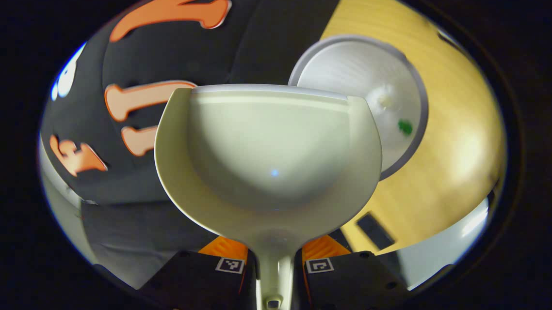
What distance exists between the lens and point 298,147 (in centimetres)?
14.2

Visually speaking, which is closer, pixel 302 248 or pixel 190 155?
pixel 302 248

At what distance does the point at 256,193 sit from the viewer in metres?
0.14

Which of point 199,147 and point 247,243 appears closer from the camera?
point 247,243

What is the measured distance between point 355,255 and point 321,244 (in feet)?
0.10

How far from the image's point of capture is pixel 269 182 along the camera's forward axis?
14.1cm

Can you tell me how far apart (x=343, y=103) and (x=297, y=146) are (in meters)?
0.07

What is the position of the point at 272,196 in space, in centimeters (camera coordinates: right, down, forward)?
(-0.3, 4.4, 14.0)

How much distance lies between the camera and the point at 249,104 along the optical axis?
0.13 m

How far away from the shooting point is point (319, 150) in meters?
0.14

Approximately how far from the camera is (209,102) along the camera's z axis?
5.12 inches

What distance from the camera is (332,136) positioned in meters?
0.14

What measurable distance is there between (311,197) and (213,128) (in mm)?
120

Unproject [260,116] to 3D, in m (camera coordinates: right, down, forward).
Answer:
(-0.014, -0.039, 0.136)

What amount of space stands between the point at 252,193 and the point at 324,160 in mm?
77

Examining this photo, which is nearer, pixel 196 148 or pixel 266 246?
pixel 266 246

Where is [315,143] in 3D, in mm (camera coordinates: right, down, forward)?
(37, -12, 143)

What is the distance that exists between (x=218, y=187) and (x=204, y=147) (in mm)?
45

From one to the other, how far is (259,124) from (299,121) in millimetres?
37

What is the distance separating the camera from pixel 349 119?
0.14 meters

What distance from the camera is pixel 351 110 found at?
142mm
